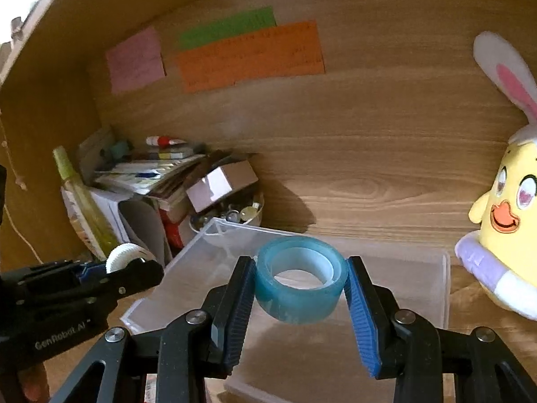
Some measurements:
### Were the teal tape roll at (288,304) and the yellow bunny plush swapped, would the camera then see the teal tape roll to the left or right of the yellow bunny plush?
Right

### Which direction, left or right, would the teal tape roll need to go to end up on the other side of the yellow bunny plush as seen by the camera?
Right

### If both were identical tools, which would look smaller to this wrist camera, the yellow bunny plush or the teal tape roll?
The yellow bunny plush

